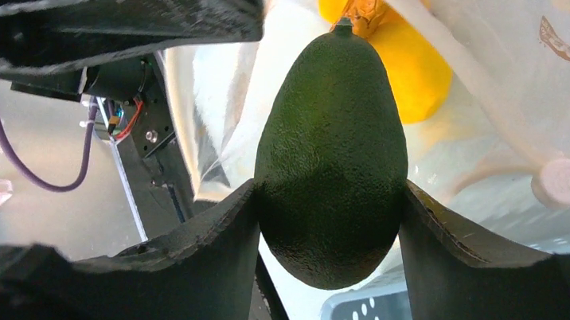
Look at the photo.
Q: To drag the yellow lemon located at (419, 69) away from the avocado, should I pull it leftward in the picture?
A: no
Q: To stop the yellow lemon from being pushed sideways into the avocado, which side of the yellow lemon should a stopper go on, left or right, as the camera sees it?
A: left
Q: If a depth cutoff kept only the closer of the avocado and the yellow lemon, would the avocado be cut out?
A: no
